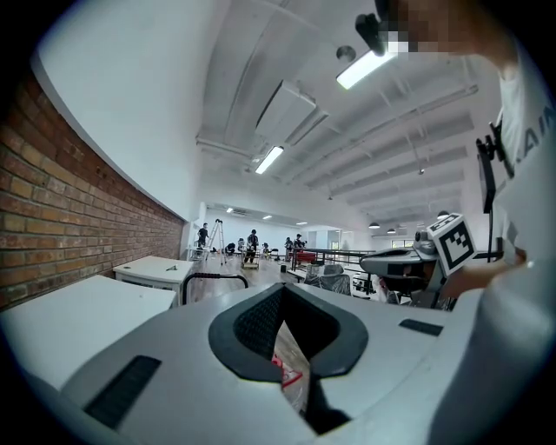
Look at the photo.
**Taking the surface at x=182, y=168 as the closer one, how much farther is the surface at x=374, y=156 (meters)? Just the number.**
1.31

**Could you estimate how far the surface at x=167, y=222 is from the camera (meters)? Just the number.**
1.80

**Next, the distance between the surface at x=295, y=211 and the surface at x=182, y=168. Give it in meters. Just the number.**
3.84

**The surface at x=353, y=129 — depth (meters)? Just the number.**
2.14

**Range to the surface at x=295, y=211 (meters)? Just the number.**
4.85

